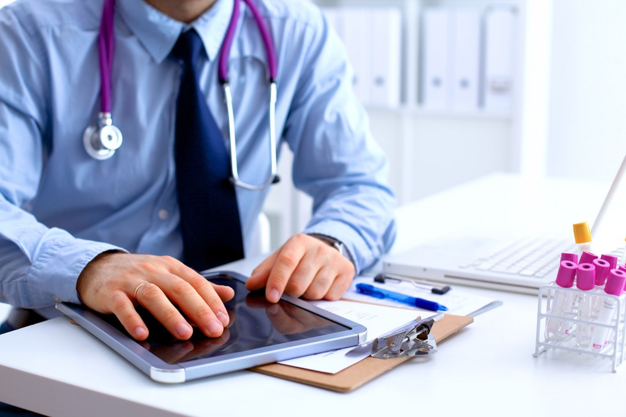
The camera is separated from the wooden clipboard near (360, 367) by 48 in.
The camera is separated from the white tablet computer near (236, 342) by 49 in.
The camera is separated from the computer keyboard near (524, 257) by 63 in.
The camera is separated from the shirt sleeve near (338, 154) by 69 in.
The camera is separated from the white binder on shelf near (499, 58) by 124 in.
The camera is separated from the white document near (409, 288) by 58 in.
